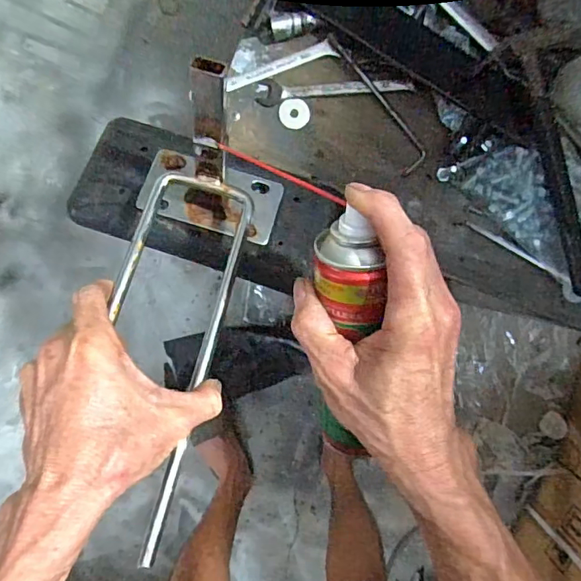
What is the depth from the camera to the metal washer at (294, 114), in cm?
49.2
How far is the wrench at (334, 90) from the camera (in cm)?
48.6
